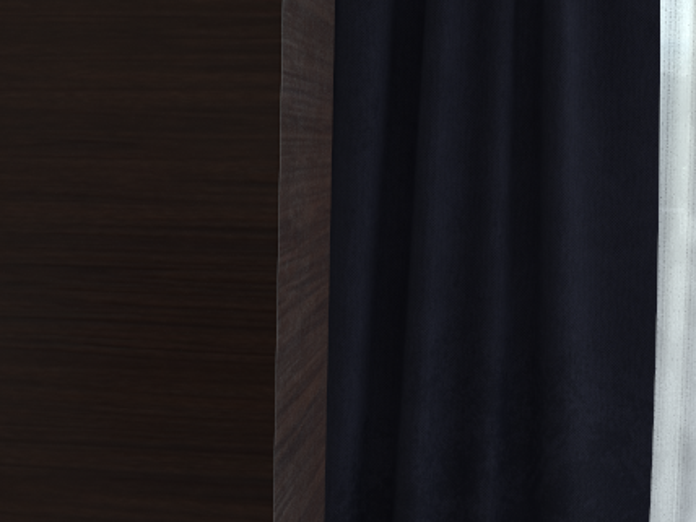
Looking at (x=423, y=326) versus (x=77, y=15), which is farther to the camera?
(x=423, y=326)

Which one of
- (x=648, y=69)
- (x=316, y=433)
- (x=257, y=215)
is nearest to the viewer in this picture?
(x=257, y=215)

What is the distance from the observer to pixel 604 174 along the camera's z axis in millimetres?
3159

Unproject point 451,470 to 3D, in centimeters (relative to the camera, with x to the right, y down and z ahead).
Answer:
(23, 47, 325)

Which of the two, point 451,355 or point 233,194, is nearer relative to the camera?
point 233,194

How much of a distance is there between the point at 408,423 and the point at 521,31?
0.90 meters

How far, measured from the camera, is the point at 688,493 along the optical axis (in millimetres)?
3282

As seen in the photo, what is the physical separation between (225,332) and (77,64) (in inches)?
13.4

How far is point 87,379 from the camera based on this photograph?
161 centimetres

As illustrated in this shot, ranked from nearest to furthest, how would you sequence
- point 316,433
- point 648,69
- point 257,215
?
point 257,215, point 316,433, point 648,69

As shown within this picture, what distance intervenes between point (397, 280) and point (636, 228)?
1.77 feet

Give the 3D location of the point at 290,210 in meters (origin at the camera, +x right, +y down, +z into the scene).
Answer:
(-0.07, -0.06, 1.65)

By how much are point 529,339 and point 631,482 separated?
0.38m

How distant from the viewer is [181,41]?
1.57 metres

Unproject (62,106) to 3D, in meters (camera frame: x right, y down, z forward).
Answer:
(-0.32, -0.17, 1.59)

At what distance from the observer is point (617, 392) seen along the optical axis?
3191mm

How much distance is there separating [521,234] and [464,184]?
0.18 metres

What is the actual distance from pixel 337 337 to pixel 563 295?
50 cm

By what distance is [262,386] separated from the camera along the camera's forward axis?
159 cm

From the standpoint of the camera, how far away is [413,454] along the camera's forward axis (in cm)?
318

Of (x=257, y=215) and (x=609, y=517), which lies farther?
(x=609, y=517)

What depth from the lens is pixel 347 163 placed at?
3.15m

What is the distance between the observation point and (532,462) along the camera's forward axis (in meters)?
3.25
